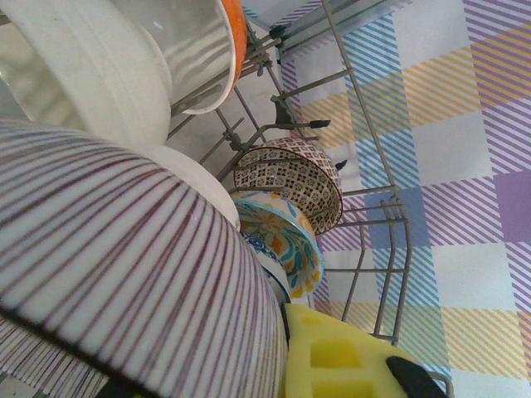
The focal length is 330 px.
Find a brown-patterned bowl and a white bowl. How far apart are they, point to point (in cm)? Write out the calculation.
Brown-patterned bowl: at (307, 177), depth ~ 31.5 cm
White bowl: at (105, 65), depth ~ 13.5 cm
Gap across the image ~ 11.5 cm
Depth gap = 31.5 - 13.5 = 18.0 cm
Total distance = sqrt(gap across the image**2 + depth gap**2) = sqrt(11.5**2 + 18.0**2) = 21.4 cm
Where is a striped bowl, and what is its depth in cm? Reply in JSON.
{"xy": [124, 269], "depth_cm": 5.1}
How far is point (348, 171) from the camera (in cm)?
54.1
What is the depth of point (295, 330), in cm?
7.4
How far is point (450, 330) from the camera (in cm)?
45.8
